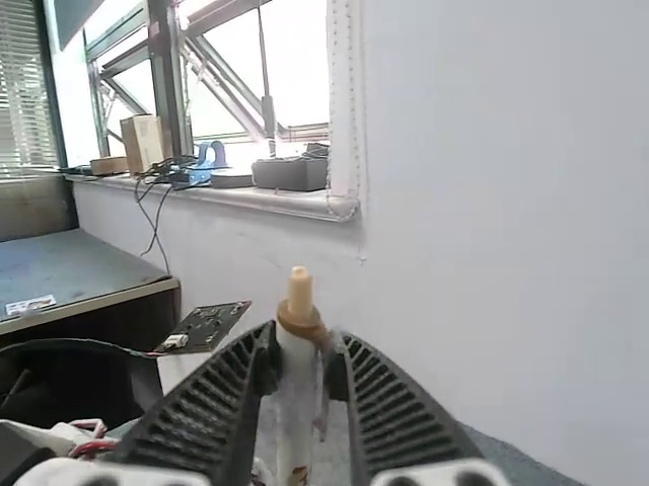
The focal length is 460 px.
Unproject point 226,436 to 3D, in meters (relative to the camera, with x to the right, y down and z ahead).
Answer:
(-0.020, 0.036, 0.086)

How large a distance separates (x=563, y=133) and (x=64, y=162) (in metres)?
2.560

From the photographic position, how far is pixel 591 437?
0.476 metres

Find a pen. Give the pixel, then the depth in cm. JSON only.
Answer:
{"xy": [295, 354], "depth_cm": 12.0}

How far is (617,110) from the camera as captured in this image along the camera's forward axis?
400mm

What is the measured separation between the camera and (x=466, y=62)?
0.502 metres

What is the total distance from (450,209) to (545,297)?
0.146m

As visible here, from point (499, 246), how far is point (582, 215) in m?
0.097

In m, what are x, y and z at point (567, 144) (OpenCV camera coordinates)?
(0.223, -0.095, 0.438)

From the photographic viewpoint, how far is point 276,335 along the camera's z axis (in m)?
0.122

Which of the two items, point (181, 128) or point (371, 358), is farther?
point (181, 128)

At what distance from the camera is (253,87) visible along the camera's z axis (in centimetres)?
106.9

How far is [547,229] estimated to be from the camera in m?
0.470

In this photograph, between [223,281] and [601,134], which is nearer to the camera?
[601,134]

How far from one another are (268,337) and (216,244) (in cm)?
99.5

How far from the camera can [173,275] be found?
1.342 meters

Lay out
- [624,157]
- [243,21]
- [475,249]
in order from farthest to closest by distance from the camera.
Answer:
1. [243,21]
2. [475,249]
3. [624,157]

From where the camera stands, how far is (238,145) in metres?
1.166
